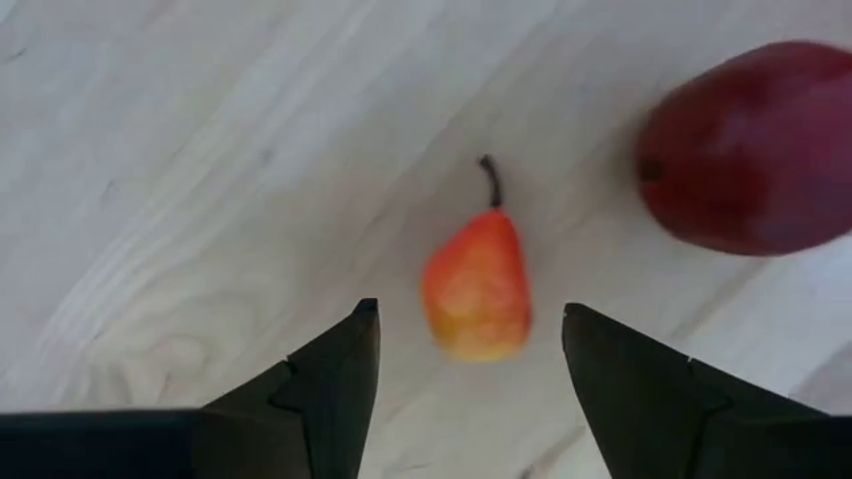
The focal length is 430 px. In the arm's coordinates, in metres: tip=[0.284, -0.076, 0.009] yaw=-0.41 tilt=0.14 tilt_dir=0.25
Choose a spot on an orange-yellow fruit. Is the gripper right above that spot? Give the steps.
Orange-yellow fruit: pixel (474, 288)
Spot straight below the gripper: (469, 318)
Offset right in the image: about 0.001 m
Offset up in the image: about 0.010 m
Image right, in the arm's axes = (cos(yaw), sin(yaw)) = (cos(-0.41), sin(-0.41)) = (0.917, -0.399)
Image up, in the arm's axes = (-sin(yaw), cos(yaw)) = (0.399, 0.917)
Move = offset right * image right + offset up * image up = 0.001 * (0.917, -0.399) + 0.010 * (0.399, 0.917) = (0.005, 0.009) m
New position = tip + move = (0.284, -0.076) + (0.005, 0.009) = (0.289, -0.067) m
Distance to move = sqrt(0.005^2 + 0.009^2) = 0.010 m
Lined up (within 0.02 m)? 0.010 < 0.02, so yes
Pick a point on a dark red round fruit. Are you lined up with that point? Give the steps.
Dark red round fruit: pixel (743, 148)
Spot straight below the gripper: (469, 318)
Offset right in the image: about 0.050 m
Offset up in the image: about 0.043 m
Image right, in the arm's axes = (cos(yaw), sin(yaw)) = (cos(-0.41), sin(-0.41)) = (0.917, -0.399)
Image up, in the arm's axes = (-sin(yaw), cos(yaw)) = (0.399, 0.917)
Move = offset right * image right + offset up * image up = 0.050 * (0.917, -0.399) + 0.043 * (0.399, 0.917) = (0.063, 0.019) m
New position = tip + move = (0.284, -0.076) + (0.063, 0.019) = (0.347, -0.057) m
Distance to move = sqrt(0.063^2 + 0.019^2) = 0.066 m
Lined up (within 0.02 m)? 0.066 >= 0.02, so no
